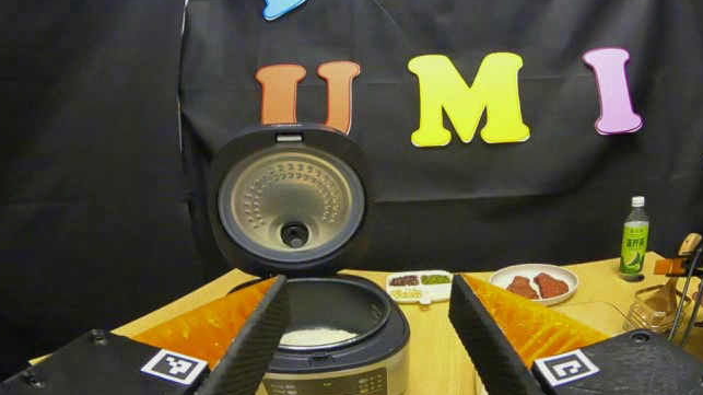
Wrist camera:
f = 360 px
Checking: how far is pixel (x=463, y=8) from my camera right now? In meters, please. 0.779
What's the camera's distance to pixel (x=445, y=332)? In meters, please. 0.531
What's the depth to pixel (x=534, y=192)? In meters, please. 0.837
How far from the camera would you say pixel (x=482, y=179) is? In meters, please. 0.866
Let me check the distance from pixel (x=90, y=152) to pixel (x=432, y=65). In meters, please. 0.954
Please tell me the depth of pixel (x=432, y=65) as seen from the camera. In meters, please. 0.839
